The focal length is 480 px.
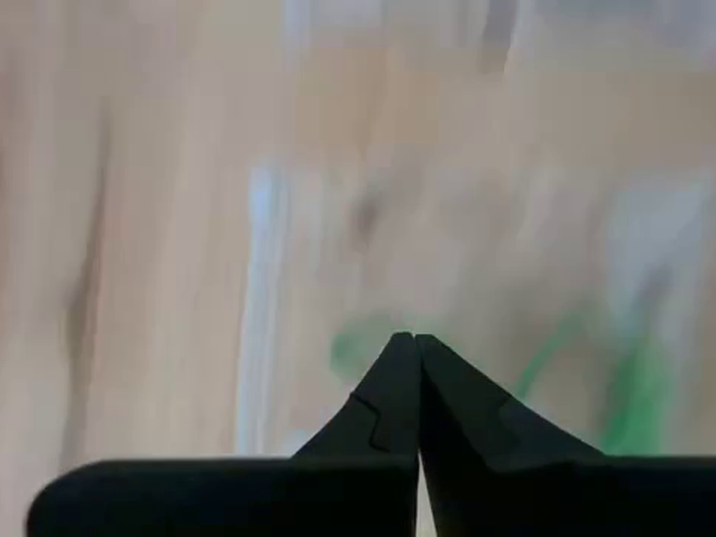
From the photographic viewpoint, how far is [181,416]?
21.6 cm

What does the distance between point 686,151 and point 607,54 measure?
37mm

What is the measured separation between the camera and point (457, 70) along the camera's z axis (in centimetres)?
16.0

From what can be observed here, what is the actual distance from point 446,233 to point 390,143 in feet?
0.12

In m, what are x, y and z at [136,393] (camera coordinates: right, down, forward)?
(-0.103, 0.058, 0.226)

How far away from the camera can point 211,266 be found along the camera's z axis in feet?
0.67

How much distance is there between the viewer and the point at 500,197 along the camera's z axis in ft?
0.51

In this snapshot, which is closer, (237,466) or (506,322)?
(237,466)

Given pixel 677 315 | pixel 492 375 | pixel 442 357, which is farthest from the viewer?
pixel 492 375

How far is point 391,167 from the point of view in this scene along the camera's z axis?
6.73 inches

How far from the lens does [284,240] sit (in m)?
0.19

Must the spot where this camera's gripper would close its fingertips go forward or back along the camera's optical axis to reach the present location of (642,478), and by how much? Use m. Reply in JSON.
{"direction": "back", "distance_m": 0.075}

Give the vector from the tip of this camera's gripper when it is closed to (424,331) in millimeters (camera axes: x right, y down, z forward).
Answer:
(10, 2, 60)

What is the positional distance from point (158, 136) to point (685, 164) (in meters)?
0.20

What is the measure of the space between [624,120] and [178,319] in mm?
186

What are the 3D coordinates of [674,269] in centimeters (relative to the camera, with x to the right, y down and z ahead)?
(9.2, 0.0, 13.7)

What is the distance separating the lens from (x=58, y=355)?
9.72 inches

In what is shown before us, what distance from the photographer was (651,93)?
13.8 cm

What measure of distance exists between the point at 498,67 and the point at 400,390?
122mm

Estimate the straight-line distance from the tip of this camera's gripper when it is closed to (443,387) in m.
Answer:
0.03

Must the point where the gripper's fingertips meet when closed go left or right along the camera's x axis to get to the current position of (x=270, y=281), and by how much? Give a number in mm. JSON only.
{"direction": "left", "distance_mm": 48}

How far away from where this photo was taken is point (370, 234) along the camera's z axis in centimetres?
17.5

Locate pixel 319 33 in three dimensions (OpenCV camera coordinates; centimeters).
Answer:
(-1.4, -8.7, 18.0)

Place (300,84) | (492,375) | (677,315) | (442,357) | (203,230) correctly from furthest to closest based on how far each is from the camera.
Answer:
(203,230) → (300,84) → (492,375) → (677,315) → (442,357)

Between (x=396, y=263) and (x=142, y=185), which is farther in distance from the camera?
(x=142, y=185)

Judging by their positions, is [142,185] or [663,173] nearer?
[663,173]

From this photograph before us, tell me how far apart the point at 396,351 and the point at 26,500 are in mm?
277
